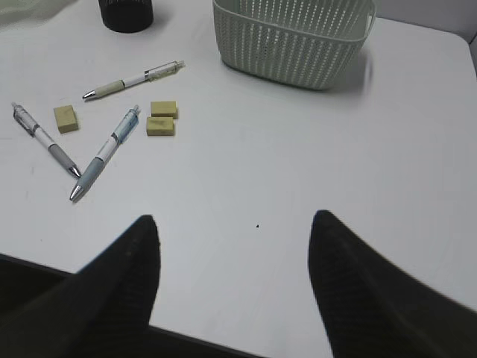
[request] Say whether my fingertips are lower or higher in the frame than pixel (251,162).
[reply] In the frame, the fingertips appear lower than pixel (251,162).
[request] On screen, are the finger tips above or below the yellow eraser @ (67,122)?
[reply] The finger tips appear below the yellow eraser @ (67,122) in the photo.
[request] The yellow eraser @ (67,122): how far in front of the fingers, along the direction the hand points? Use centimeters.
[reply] Something like 31.0 cm.
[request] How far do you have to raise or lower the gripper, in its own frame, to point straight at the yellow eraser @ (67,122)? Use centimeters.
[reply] The gripper should go 5.7 cm down.
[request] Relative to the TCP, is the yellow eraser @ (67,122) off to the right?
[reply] No
